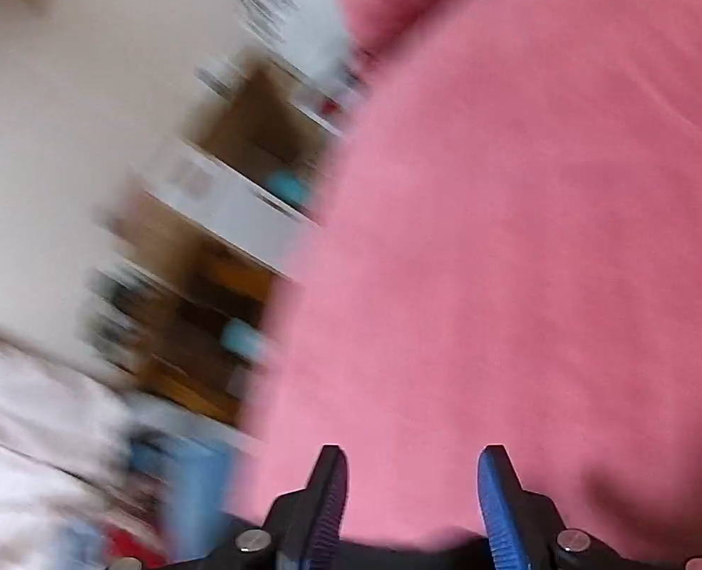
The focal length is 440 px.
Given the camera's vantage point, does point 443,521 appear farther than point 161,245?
No

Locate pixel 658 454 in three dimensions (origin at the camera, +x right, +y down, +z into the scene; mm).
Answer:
(107, 58, 117)

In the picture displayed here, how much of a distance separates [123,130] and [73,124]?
254mm

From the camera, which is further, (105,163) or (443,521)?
(105,163)

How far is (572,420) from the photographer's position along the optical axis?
15.5 centimetres

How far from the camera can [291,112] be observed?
212.1 centimetres

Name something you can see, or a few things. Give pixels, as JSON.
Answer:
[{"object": "bed", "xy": [634, 197]}]

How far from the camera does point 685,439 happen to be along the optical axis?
4.36 inches

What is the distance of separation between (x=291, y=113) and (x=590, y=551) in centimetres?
229.6

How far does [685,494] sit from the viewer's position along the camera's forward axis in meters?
0.100

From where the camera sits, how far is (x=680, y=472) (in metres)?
0.106

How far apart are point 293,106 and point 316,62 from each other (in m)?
0.337

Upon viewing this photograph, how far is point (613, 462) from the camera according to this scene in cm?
13.1

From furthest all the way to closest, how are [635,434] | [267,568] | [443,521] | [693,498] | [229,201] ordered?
1. [229,201]
2. [443,521]
3. [635,434]
4. [693,498]
5. [267,568]

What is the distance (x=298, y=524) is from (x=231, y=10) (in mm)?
2122

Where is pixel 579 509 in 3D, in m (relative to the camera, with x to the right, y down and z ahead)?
(0.084, 0.083, 0.132)

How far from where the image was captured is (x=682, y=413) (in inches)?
4.60

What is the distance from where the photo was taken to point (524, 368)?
190 millimetres
